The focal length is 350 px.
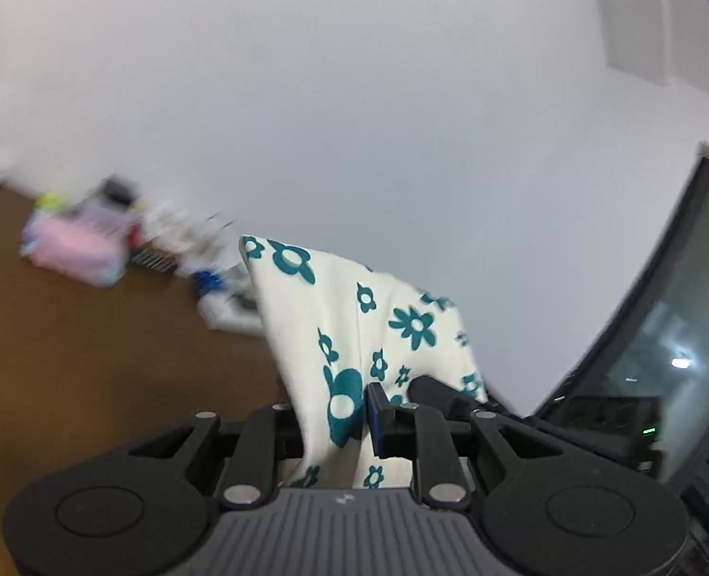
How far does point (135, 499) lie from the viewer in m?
0.05

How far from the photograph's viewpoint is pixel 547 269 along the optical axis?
1143 mm

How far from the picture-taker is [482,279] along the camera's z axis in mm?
1233

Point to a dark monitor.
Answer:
(663, 355)

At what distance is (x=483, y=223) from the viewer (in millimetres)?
1186

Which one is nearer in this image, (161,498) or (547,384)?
(161,498)

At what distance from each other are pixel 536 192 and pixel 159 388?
134.3 cm

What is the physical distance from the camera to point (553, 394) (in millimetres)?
1055

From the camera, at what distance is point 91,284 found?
0.36 metres

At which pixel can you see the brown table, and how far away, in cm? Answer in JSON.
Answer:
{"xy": [89, 355], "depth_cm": 28.2}

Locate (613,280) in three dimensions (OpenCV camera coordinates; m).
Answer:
(0.951, -0.041, 1.042)

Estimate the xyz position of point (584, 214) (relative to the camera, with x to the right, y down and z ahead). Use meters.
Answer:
(0.867, -0.288, 1.113)

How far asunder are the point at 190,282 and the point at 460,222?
0.87 meters

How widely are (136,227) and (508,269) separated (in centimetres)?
116.2

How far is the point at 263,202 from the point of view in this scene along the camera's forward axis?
0.73 meters

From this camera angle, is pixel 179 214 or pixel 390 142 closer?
pixel 179 214

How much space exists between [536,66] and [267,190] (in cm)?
95.1

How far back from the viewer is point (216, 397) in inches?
15.16

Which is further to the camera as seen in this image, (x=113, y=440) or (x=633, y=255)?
(x=633, y=255)
